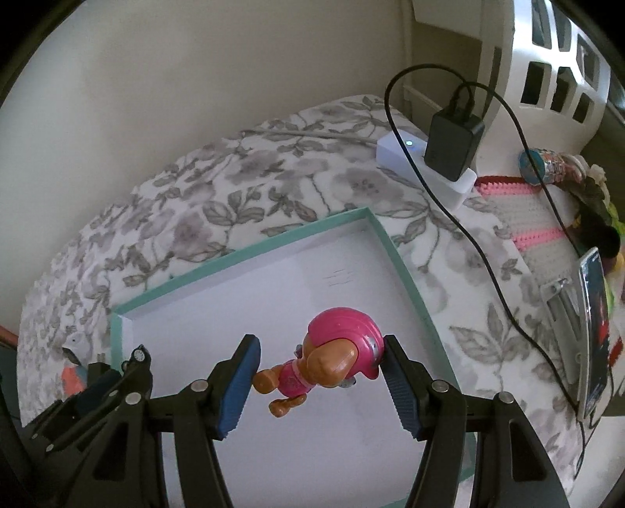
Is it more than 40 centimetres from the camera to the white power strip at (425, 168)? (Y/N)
N
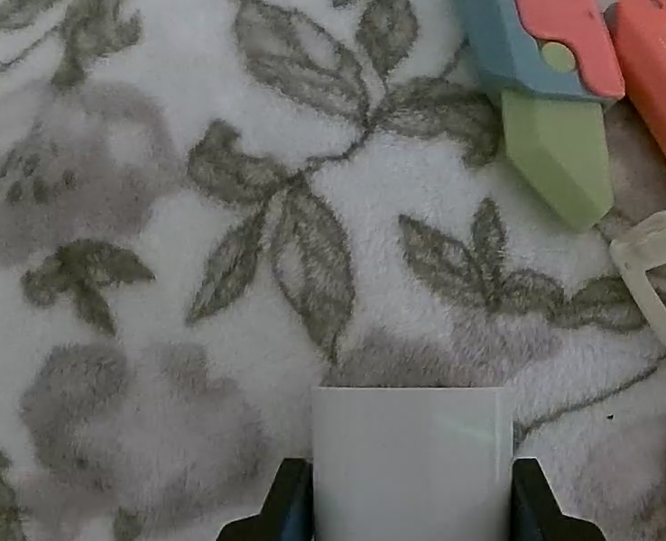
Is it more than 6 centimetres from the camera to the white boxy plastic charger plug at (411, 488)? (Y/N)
Y
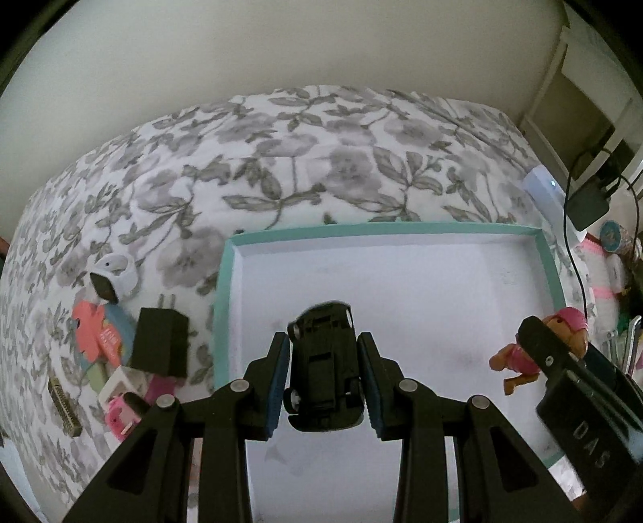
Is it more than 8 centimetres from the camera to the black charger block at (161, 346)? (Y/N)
Y
